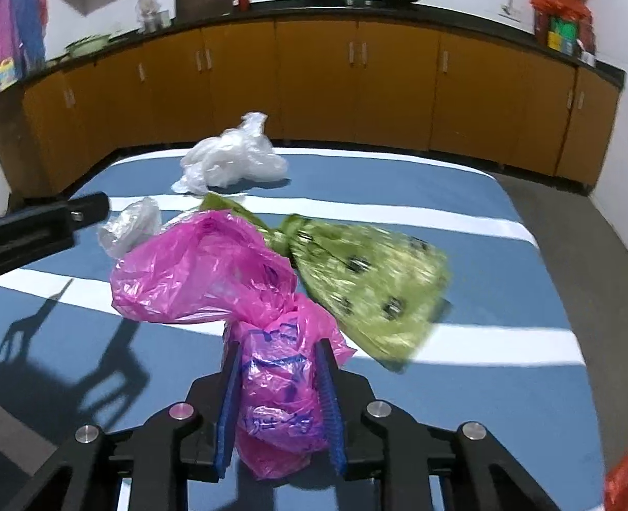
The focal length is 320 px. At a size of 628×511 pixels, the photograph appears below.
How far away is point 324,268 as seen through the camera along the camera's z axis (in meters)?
0.210

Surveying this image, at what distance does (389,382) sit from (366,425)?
0.313 feet

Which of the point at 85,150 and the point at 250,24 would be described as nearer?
the point at 250,24

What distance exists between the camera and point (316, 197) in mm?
302

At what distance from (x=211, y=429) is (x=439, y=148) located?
66.37 inches

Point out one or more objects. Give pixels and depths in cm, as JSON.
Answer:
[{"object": "blue striped cloth", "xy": [513, 389], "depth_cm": 14.9}, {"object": "pink bag", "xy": [250, 316], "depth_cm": 11.3}]

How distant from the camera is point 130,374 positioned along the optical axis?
15.6cm

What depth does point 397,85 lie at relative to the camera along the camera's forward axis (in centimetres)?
132.3

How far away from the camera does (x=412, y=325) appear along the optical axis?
17.9 cm

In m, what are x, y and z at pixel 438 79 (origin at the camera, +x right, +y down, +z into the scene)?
(0.605, -0.829, 1.258)

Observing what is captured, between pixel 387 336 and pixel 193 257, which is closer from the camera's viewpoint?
pixel 193 257

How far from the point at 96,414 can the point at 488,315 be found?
10.05 inches

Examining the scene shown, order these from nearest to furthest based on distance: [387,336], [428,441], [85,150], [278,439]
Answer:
[428,441] < [278,439] < [387,336] < [85,150]

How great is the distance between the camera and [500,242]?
25.3cm

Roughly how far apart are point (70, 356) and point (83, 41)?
7.967ft

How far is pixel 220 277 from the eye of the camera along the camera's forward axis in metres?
0.109

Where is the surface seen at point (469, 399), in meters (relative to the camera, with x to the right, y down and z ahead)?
(0.088, 0.077, 0.147)

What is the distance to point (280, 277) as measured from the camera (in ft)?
0.399
